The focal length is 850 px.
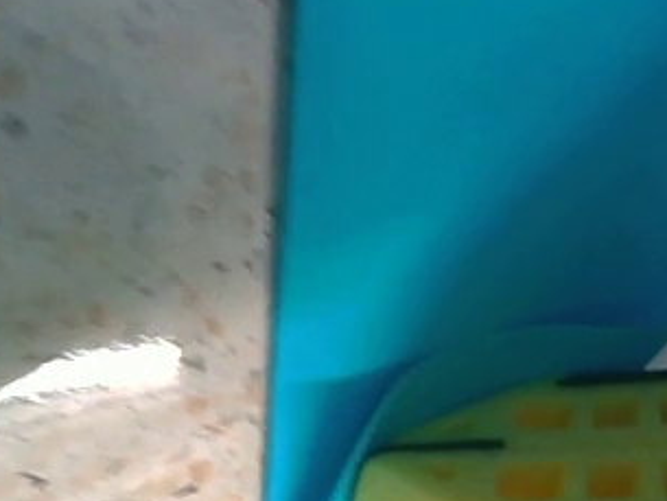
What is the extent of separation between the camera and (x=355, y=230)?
4.68 inches

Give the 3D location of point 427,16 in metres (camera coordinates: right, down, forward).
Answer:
(0.012, -0.031, 0.111)

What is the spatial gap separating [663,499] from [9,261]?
3.36 inches

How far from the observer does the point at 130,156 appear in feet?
0.319

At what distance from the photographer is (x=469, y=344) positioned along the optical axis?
0.142 m

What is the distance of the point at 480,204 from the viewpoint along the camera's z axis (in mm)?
131

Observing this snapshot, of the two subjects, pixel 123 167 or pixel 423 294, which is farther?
pixel 423 294

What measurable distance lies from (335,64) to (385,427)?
6.0cm

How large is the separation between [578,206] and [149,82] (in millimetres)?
80

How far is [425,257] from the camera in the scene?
128 millimetres

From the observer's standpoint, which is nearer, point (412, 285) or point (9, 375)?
point (9, 375)

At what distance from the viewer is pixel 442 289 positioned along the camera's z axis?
0.133 metres

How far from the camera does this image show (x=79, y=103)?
0.092 metres

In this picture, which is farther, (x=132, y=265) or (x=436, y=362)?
(x=436, y=362)

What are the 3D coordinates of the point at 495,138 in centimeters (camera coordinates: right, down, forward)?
(2.5, -1.7, 12.7)

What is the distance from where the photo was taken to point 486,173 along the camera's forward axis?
12.9 centimetres

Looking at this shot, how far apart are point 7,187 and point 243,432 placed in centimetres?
4.9

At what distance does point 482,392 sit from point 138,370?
6.2 cm

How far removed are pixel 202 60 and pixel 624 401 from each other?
0.289ft

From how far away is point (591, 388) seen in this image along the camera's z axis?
0.144m

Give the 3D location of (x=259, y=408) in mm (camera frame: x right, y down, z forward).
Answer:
(-10, 22, 123)
